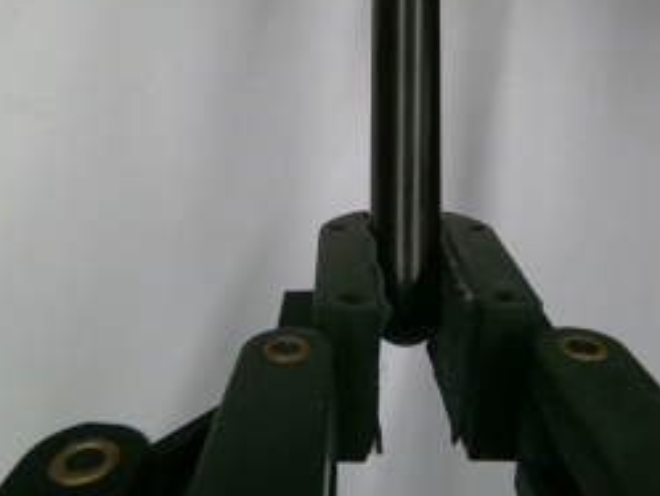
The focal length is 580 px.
**Estimate depth: the brush at pixel 406,144. A rough figure will do.**
About 8 cm.

**How far does the spot at 465,202 lie from the point of view of this shot? A rough figure will do.**
About 17 cm.

**What's the distance to the spot at 388,139 from the camera position? A rough figure will do.**
About 9 cm.

**Estimate how far from the lens the spot at 202,322 is. A rough figure will do.**
About 15 cm.

**Is it the case that the spot at 454,359 is closer to the camera than the spot at 531,155? Return a boolean.**
True

**Which of the spot at 640,139 and the spot at 401,428 is at the front, depth-wise?**
The spot at 401,428.

**Quick check: how far is the brush at pixel 406,144 from the spot at 465,202? A rough figure will do.**
About 9 cm.

